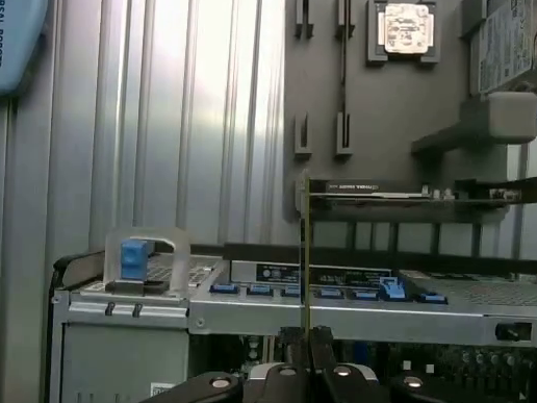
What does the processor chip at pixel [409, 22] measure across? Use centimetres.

About 4.3 centimetres

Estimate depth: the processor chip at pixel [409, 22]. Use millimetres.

About 357 millimetres

